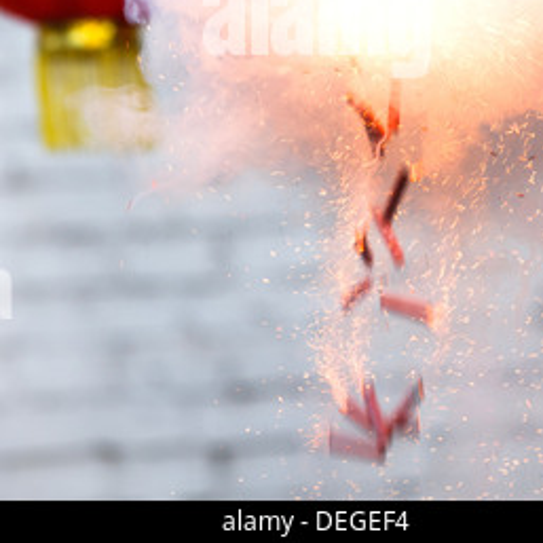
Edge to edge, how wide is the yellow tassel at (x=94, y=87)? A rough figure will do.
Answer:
Approximately 11 cm.
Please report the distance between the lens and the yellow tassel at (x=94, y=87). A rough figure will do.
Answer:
About 198 cm from the camera.
